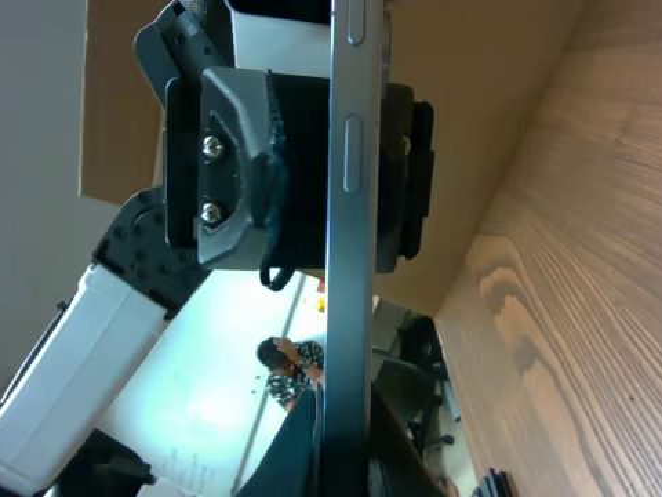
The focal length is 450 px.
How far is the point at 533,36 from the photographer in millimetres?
673

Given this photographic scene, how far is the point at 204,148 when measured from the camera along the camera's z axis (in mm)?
146

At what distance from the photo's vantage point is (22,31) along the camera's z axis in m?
2.296

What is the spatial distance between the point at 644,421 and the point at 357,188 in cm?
38.9

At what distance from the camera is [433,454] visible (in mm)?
2573

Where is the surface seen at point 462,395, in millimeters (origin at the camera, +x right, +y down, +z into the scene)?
(196, 218, 656)

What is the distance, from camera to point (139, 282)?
262 mm

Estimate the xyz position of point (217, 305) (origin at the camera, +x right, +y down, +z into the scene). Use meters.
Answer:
(-0.736, 0.372, 2.935)

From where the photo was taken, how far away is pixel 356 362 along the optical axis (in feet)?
0.230

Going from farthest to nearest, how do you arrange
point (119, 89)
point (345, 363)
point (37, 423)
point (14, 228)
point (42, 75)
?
1. point (14, 228)
2. point (42, 75)
3. point (119, 89)
4. point (37, 423)
5. point (345, 363)

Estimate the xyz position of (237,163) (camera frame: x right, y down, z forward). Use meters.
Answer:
(-0.030, -0.027, 0.144)

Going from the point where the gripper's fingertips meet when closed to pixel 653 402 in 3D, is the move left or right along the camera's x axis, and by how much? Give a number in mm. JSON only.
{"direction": "right", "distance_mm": 246}

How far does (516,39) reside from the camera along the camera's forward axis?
0.676 meters

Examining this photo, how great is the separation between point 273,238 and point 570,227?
476 millimetres

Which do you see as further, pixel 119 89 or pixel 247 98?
pixel 119 89

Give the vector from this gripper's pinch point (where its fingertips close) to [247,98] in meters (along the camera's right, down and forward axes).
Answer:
(-0.028, -0.080, 0.041)

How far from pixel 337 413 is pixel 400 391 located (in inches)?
111.50

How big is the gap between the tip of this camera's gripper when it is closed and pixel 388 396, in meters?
2.832

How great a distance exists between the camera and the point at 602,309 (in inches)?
16.59

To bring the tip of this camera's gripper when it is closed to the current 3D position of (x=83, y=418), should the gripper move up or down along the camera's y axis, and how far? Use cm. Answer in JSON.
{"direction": "down", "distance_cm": 7.9}

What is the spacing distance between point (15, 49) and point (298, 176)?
287.6cm

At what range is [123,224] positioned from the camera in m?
0.251

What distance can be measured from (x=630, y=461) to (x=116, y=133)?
880mm

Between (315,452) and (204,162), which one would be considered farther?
(204,162)

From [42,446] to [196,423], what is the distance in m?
3.233

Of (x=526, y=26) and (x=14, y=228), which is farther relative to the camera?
(x=14, y=228)

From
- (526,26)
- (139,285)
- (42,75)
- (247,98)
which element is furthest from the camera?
(42,75)
